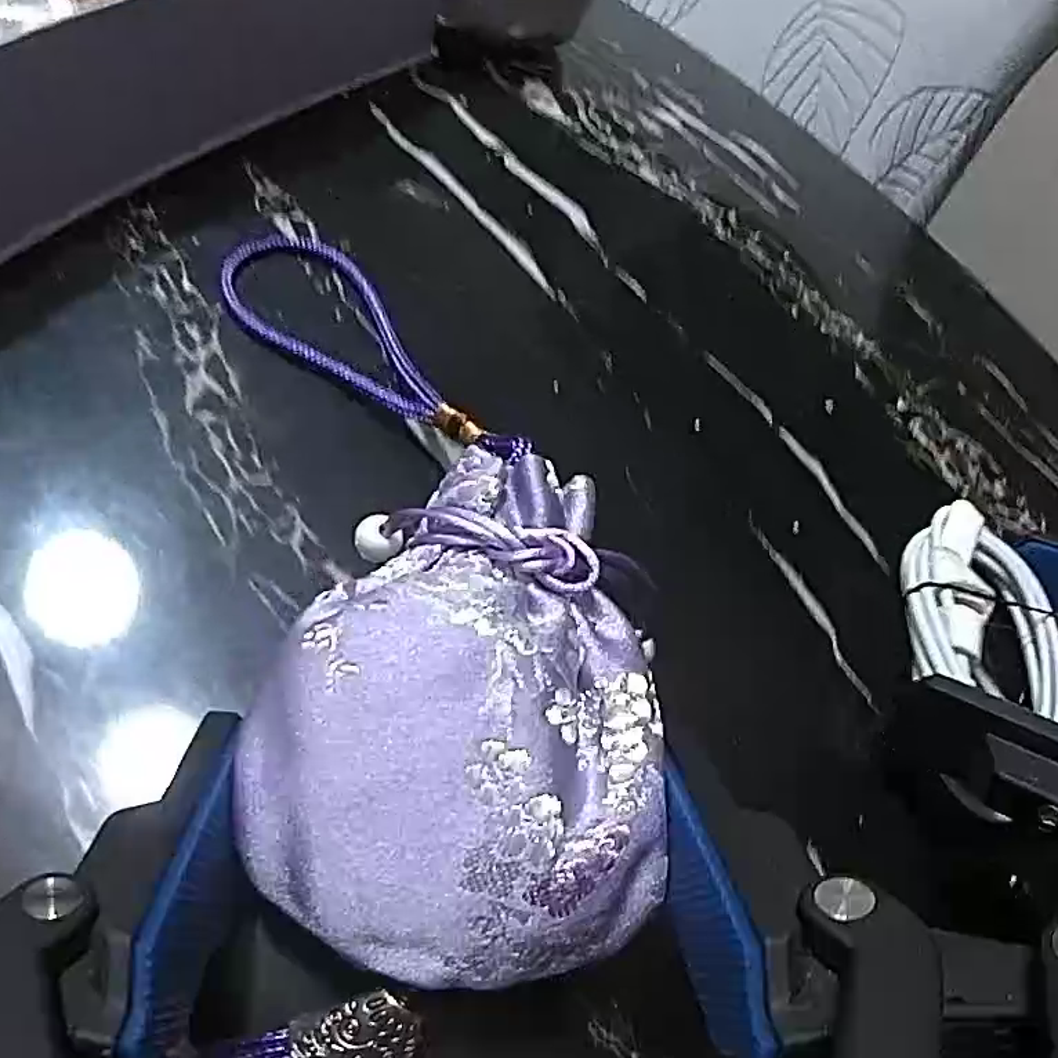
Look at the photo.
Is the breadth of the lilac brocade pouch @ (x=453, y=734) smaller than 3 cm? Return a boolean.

False

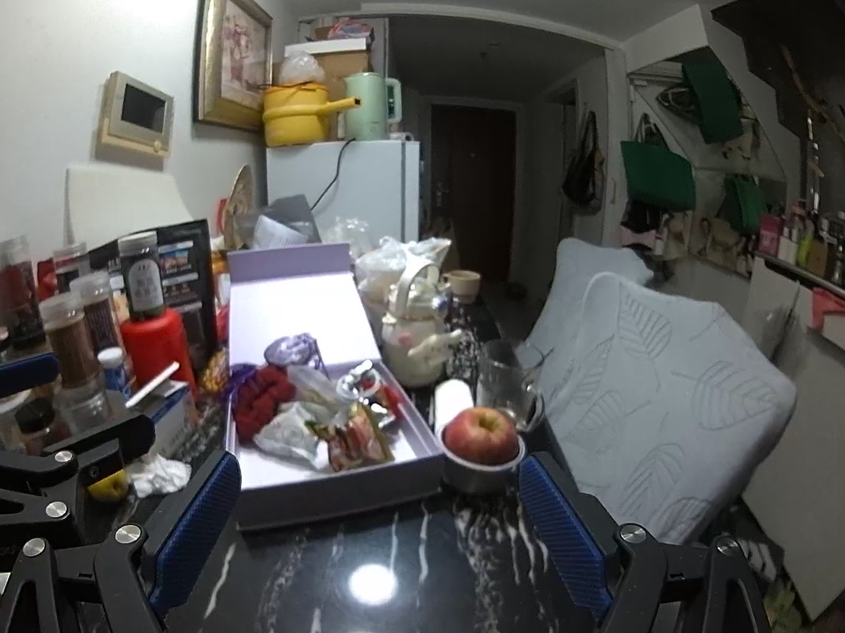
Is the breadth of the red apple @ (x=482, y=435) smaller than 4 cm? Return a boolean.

False

